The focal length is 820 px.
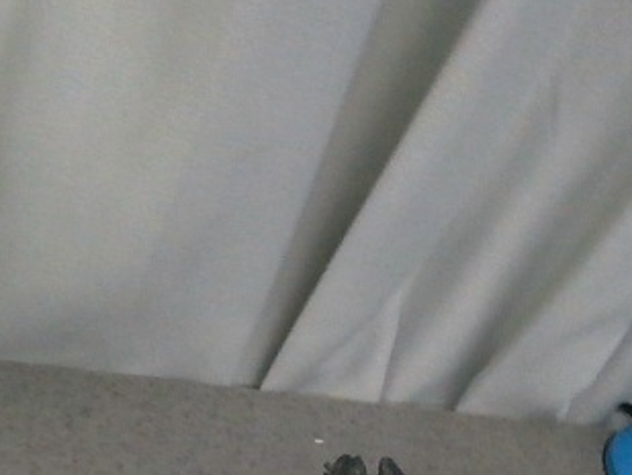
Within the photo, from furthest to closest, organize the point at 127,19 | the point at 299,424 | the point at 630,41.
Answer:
the point at 299,424 > the point at 630,41 > the point at 127,19

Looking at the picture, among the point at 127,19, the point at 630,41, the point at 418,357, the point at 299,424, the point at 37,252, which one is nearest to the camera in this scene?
the point at 127,19

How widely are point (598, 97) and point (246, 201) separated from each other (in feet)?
0.746

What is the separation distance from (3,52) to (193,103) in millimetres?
100

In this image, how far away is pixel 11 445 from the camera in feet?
1.477

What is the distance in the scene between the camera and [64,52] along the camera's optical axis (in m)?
0.413

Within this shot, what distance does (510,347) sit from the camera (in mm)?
587

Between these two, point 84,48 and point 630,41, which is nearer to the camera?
point 84,48

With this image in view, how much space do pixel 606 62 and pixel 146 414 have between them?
35.3 cm

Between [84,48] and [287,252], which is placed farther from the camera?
[287,252]

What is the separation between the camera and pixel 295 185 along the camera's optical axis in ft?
1.528

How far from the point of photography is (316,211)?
490mm

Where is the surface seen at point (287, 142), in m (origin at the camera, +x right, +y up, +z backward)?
(-0.016, 0.050, -0.449)

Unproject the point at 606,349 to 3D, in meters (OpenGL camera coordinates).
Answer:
(0.211, -0.082, -0.598)

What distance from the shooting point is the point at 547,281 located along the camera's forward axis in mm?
570

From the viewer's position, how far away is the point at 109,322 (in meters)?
0.500

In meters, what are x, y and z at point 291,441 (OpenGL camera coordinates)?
(-0.016, -0.136, -0.533)

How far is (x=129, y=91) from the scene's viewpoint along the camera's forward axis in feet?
1.379

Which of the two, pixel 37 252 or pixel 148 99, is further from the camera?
pixel 37 252

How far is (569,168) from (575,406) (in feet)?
0.695

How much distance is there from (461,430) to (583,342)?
0.109m

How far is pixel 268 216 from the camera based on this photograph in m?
0.474

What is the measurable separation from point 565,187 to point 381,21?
186 millimetres
